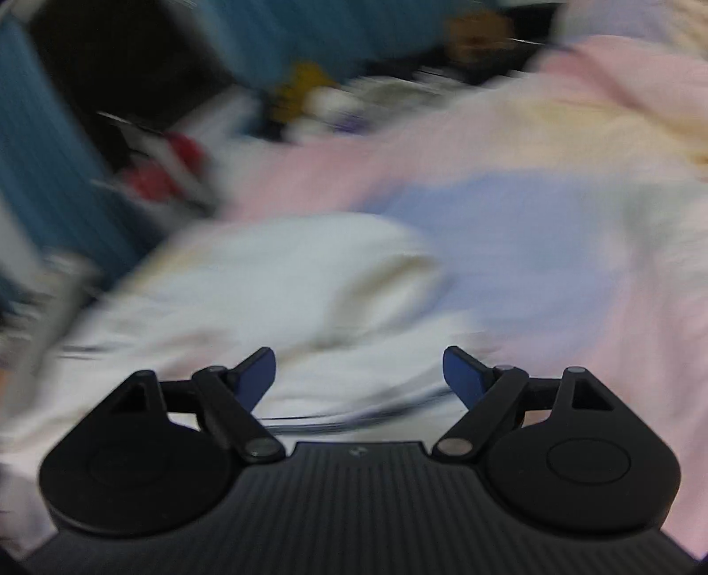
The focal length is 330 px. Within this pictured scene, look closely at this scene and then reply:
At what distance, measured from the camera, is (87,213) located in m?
1.47

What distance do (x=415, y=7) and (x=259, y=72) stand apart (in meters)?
0.87

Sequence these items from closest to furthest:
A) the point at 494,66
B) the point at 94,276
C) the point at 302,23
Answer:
the point at 494,66
the point at 302,23
the point at 94,276

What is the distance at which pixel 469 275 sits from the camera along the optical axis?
0.32m

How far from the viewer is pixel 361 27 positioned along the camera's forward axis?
4.130ft

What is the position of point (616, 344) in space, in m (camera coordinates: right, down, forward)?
(0.215, 0.050, 0.212)

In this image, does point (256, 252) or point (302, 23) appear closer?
point (256, 252)

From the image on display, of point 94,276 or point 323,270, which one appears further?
point 94,276

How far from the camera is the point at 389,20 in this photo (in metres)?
1.25

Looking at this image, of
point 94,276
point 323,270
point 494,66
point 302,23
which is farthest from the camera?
point 94,276

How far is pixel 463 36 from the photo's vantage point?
3.597ft

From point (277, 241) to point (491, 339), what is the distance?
0.895 feet

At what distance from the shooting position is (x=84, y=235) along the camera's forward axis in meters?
1.54

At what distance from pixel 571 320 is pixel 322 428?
0.23 meters

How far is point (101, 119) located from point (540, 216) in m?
2.29

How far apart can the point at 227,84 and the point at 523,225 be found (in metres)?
1.84

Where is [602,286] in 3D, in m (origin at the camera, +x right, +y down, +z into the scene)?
(0.231, 0.001, 0.252)

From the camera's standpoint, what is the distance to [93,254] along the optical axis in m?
1.62

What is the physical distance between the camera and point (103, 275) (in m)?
1.73

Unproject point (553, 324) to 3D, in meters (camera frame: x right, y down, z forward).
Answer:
(0.167, 0.035, 0.249)

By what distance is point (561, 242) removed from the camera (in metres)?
0.30

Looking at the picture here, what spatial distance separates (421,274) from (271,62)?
1.52m
